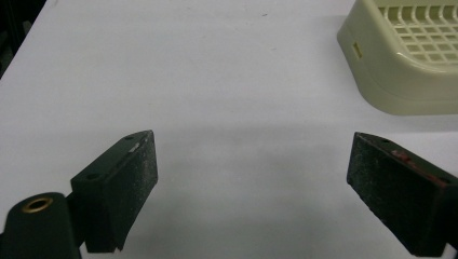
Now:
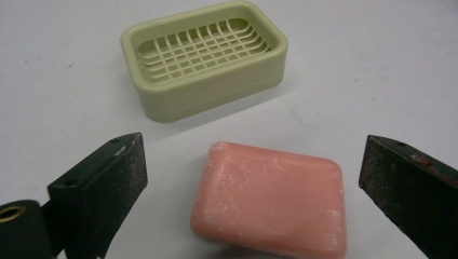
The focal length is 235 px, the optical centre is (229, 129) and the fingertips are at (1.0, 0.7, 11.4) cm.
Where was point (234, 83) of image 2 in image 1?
out of view
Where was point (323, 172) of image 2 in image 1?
out of view
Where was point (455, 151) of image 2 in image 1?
out of view
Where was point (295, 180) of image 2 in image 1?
out of view
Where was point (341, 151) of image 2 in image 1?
out of view
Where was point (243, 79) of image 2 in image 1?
out of view
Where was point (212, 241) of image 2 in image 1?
out of view
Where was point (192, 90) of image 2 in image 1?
out of view
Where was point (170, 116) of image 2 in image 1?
[406, 107]
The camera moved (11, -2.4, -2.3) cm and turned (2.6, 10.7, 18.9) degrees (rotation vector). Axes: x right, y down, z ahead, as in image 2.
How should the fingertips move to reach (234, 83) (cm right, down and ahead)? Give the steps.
In image 1: out of view, so can't triangulate
Depth ≈ 17.6 cm
Right of the camera = (x - centre x) * depth / focal length = (234 - 229) * 17.6 / 235 = 0.4 cm
Down from the camera = (y - centre y) * depth / focal length = (83 - 129) * 17.6 / 235 = -3.4 cm
From the fingertips = (right, down, depth) - fingertips = (0.4, -3.4, 17.6) - (1.0, 0.7, 11.4) = (-0.6, -4.1, 6.2) cm
If I closed now, would that point be between the fingertips? no
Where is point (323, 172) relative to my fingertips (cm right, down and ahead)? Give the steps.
In image 1: out of view, so can't triangulate
Depth ≈ 12.4 cm
Right of the camera = (x - centre x) * depth / focal length = (323 - 229) * 12.4 / 235 = 5.0 cm
Down from the camera = (y - centre y) * depth / focal length = (172 - 129) * 12.4 / 235 = 2.3 cm
From the fingertips = (right, down, depth) - fingertips = (5.0, 2.3, 12.4) - (1.0, 0.7, 11.4) = (4.0, 1.6, 1.0) cm
If I closed now, would that point be between the fingertips? maybe
